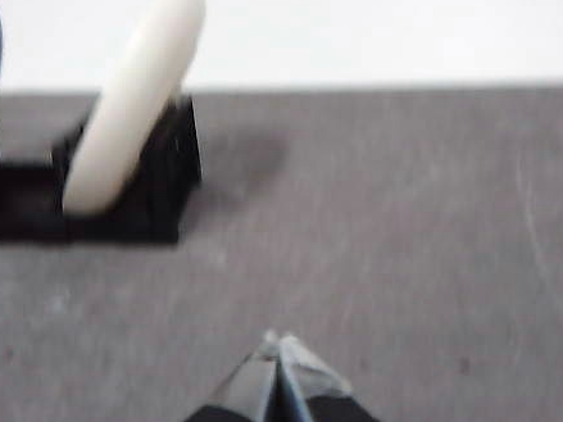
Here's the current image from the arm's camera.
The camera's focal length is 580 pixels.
How far back from the spot at pixel 366,416 is the spot at pixel 139,343 along the optical axis? (in millimetres) No need to be exact. Leave out the unit.

235

Which is farther from the spot the photo was taken from, the spot at pixel 559,109 or the spot at pixel 327,50?

spot at pixel 327,50

Give me the range from the camera to the spot at pixel 85,94. (in millimetres) No need to be exact. Leave out the unit.

760

So how far is the spot at pixel 327,50 from the spot at pixel 85,94? (in millimetres) No need to be exact. Leave out the unit.

317

